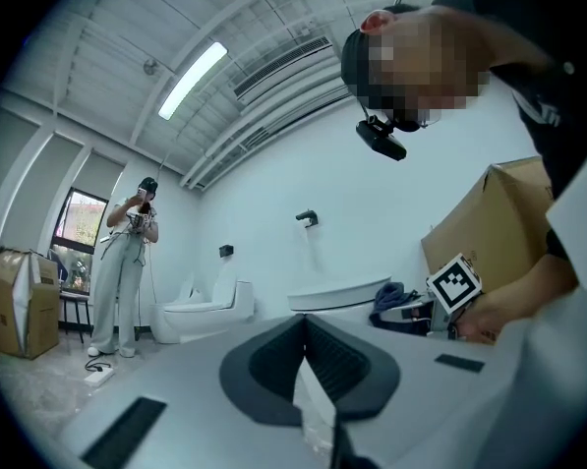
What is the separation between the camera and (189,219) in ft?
7.775

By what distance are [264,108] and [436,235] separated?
2.067 meters

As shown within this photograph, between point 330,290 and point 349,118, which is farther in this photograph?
point 349,118

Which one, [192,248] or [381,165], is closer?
[381,165]

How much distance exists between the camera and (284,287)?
126.5cm

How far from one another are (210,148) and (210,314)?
84.31 inches

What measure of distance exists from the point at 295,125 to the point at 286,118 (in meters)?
0.182

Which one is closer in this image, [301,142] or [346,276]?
[346,276]

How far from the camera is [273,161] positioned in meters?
1.803

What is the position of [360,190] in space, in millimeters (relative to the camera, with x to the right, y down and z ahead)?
(551, -373, 1143)

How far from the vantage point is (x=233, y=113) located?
174.9 cm

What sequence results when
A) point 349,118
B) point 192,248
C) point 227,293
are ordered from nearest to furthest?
1. point 227,293
2. point 349,118
3. point 192,248

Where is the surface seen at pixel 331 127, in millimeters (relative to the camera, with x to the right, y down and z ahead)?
(427, -1249, 1486)

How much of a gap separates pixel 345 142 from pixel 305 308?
62.96 inches

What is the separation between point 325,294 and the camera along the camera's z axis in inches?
11.87

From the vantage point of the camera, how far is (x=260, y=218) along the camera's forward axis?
1.640 m

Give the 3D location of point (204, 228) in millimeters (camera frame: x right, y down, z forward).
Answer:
(-1489, -107, 2291)

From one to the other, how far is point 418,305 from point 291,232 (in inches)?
47.90

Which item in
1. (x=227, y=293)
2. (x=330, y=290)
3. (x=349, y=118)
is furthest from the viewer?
(x=349, y=118)

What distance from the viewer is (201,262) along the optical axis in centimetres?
209.9

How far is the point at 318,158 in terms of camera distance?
1.455 meters

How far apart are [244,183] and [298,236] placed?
124.0 centimetres

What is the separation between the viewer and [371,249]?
38.96 inches
